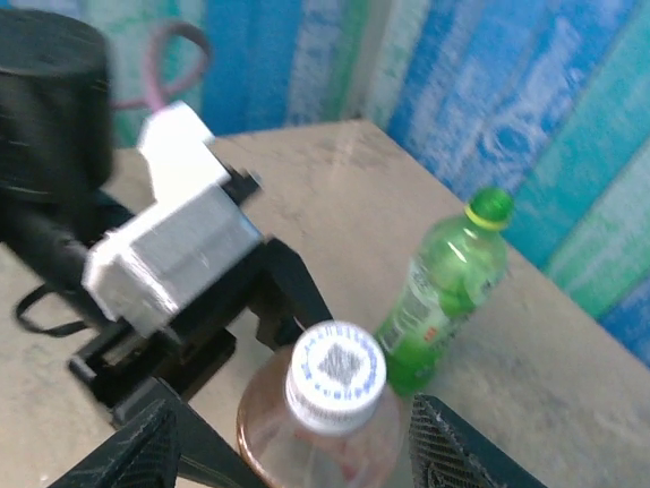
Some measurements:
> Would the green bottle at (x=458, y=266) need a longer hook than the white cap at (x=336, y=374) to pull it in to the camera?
yes
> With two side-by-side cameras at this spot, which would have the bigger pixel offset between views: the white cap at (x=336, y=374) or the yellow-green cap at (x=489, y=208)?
the white cap
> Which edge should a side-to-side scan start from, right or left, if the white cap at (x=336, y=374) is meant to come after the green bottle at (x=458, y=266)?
right
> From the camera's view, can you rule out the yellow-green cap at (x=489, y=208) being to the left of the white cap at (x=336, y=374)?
yes
